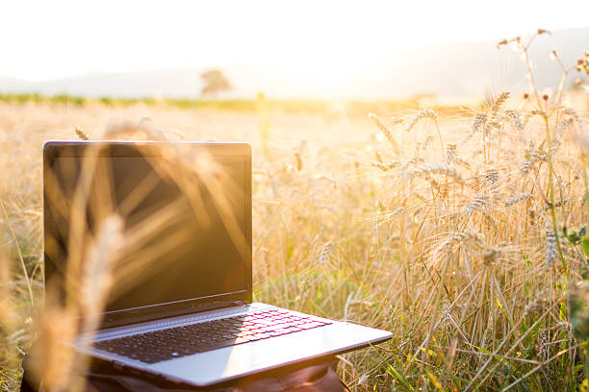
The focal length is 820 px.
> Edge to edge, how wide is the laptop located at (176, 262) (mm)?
It's about 344 millimetres across.
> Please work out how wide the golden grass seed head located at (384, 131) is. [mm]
Approximately 12 millimetres.
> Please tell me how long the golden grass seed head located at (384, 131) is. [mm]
Best guess, 76 millimetres.
